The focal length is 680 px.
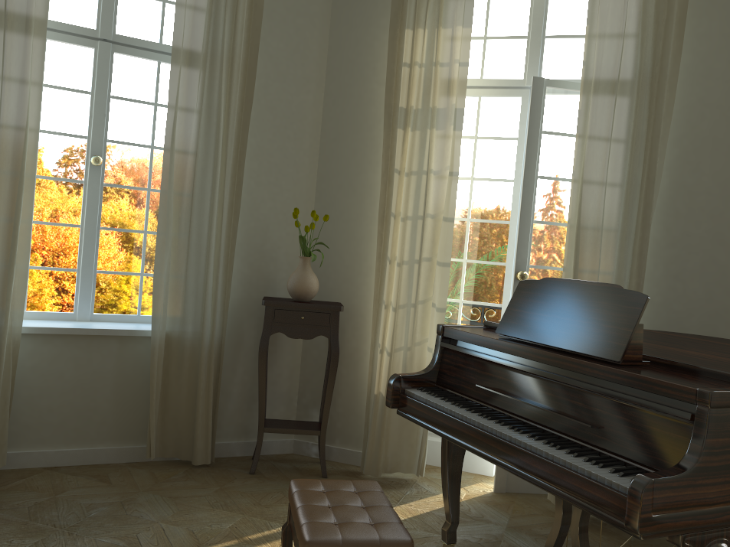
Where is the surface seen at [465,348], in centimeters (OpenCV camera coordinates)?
(47, 35, 319)

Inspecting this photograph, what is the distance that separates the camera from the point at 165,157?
4.18m

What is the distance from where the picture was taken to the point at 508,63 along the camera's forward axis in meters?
4.70

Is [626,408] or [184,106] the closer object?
[626,408]

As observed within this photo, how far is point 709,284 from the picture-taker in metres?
4.01

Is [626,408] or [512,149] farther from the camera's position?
[512,149]

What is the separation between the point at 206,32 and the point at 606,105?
2.50 m

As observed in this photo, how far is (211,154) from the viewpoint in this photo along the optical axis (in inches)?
169

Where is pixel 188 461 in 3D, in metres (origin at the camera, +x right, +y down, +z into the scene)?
(-1.16, 1.24, 4.48)

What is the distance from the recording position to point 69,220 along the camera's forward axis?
442 cm

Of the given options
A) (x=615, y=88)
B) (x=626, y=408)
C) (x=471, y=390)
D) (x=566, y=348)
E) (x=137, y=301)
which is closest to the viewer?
(x=626, y=408)

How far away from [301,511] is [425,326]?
7.39 feet

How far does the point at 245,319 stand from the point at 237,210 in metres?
0.77

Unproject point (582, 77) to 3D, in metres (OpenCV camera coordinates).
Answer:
(1.31, -1.18, 4.08)

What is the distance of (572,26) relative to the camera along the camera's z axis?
4.57 m

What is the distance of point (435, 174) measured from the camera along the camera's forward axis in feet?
14.3

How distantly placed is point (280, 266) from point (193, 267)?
2.17 ft

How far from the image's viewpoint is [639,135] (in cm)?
397

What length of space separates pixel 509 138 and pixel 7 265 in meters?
3.24

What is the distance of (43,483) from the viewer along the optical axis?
12.8 ft

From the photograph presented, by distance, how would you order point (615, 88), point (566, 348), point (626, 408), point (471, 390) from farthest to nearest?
1. point (615, 88)
2. point (471, 390)
3. point (566, 348)
4. point (626, 408)

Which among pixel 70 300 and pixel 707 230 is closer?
pixel 707 230

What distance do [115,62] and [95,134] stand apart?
0.50 metres
